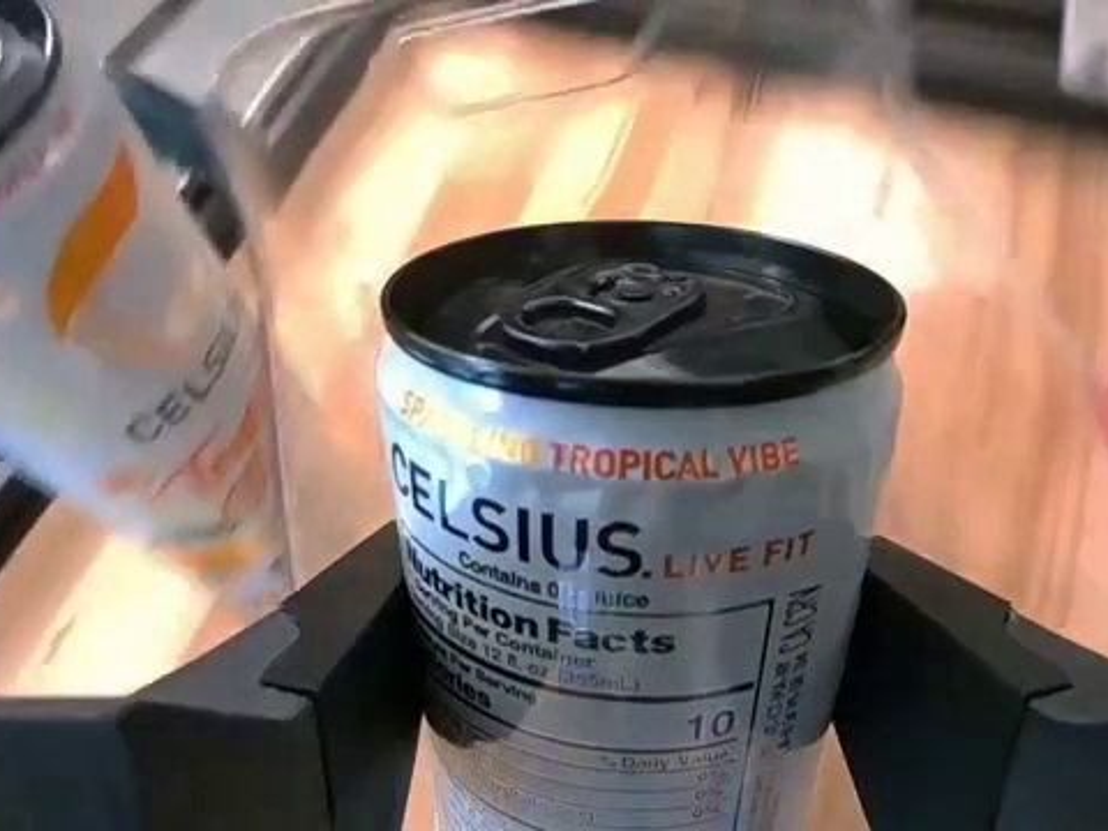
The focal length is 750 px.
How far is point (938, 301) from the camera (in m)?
0.266
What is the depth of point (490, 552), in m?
0.067
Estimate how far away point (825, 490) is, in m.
0.064
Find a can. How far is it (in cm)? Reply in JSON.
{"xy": [642, 388], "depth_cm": 5.9}
